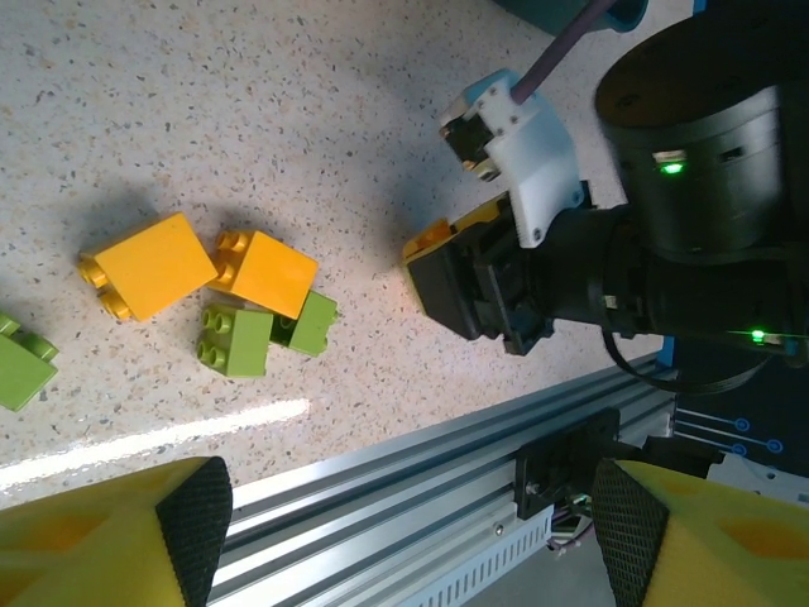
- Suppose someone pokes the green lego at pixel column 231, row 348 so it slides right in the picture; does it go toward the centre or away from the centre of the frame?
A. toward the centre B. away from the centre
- A
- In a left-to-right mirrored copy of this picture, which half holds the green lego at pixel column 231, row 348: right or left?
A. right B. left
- A
